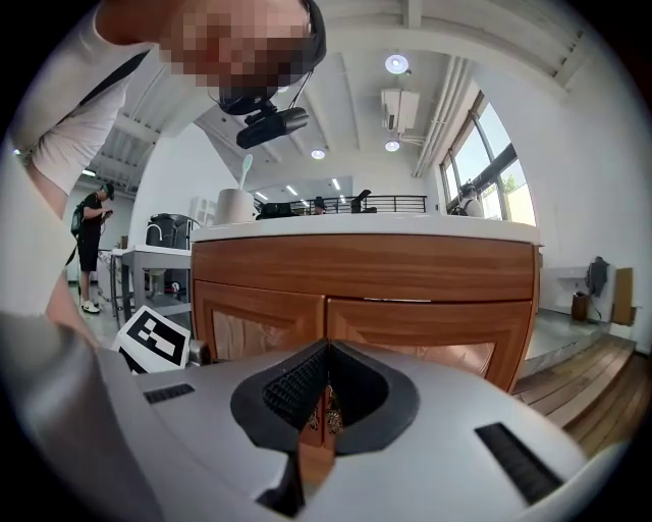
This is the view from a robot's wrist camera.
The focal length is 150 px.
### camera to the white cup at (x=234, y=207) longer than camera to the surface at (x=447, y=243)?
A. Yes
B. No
A

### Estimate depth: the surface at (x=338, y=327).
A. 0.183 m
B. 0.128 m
A

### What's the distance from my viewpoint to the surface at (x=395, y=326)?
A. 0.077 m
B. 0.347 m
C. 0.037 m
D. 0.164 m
D

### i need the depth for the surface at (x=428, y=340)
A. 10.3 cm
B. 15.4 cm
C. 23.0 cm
B

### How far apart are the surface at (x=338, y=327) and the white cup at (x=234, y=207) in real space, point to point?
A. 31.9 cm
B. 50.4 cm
A

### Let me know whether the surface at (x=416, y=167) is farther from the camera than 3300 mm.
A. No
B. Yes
B

